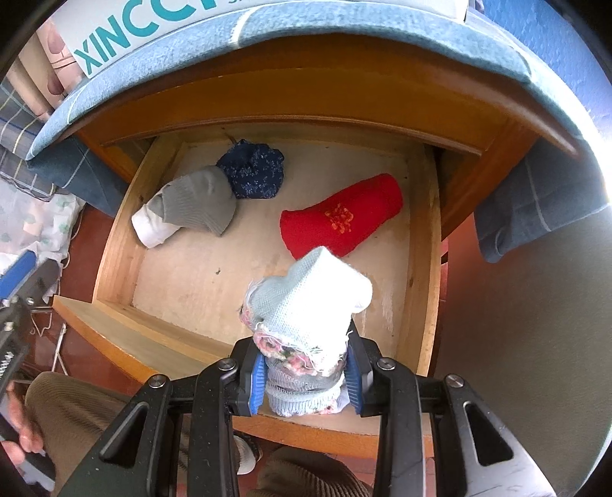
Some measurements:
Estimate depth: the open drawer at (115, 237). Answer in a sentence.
Along the camera's viewing axis, the open drawer at (115, 237) is 22 cm out.
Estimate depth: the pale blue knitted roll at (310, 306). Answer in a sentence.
Along the camera's viewing axis, the pale blue knitted roll at (310, 306) is 8 cm out.
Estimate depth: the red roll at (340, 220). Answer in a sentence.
Along the camera's viewing axis, the red roll at (340, 220) is 21 cm out.
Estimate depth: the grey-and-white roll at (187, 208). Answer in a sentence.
Along the camera's viewing axis, the grey-and-white roll at (187, 208) is 22 cm out.
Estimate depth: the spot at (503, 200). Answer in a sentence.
Along the camera's viewing axis, the spot at (503, 200) is 14 cm out.
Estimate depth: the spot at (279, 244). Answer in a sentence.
Along the camera's viewing axis, the spot at (279, 244) is 26 cm out.
